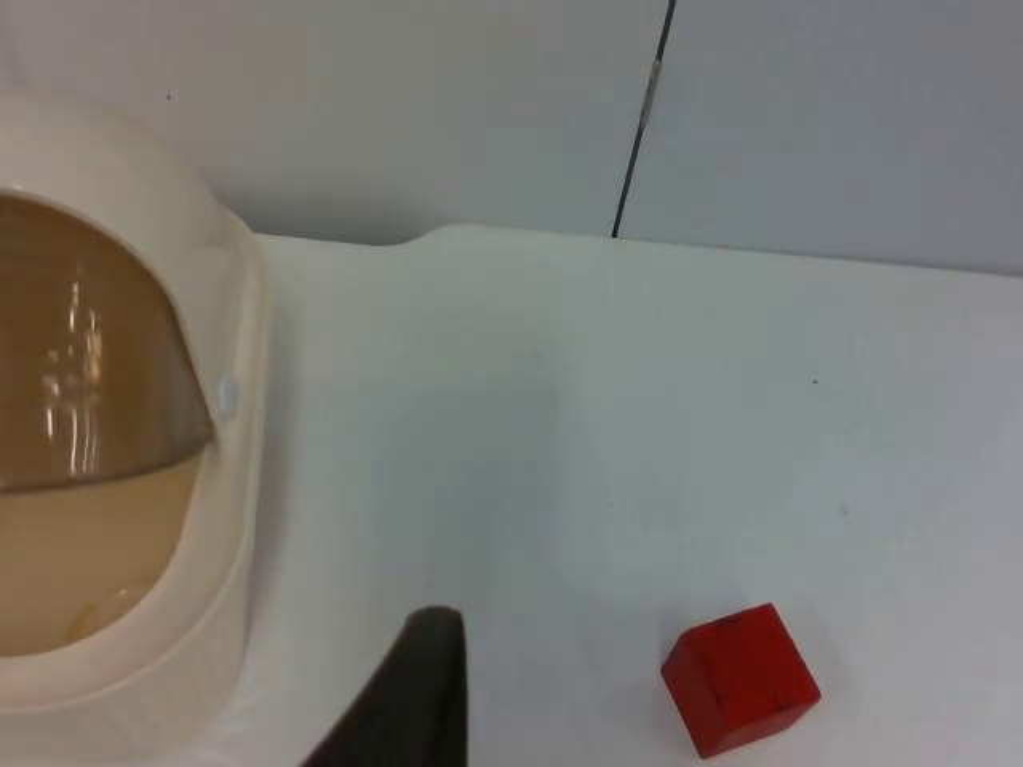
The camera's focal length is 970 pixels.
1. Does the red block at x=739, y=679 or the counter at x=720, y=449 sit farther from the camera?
That's the counter.
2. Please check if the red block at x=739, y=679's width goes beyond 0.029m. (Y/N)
Y
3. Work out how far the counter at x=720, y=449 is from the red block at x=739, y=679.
Estimated: 17.5cm.
